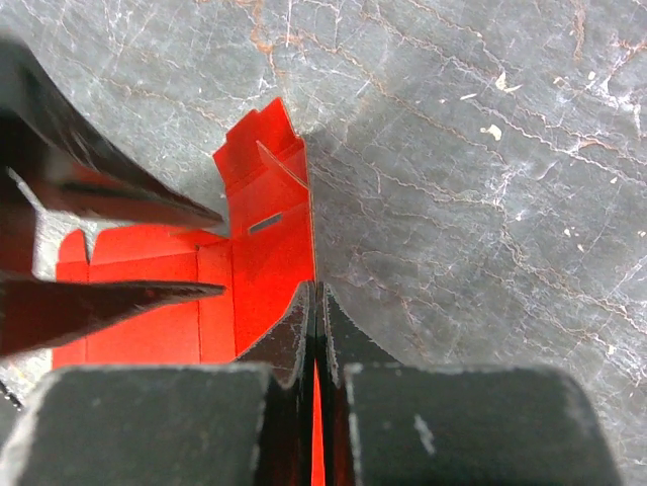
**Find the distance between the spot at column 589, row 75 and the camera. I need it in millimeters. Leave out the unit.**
194

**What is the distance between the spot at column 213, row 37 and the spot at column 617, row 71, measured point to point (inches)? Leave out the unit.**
8.4

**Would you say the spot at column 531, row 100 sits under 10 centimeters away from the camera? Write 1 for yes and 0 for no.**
0

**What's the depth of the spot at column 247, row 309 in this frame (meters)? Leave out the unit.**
0.224

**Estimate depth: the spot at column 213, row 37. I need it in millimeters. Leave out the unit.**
227

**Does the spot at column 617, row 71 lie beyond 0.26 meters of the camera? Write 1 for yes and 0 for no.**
0

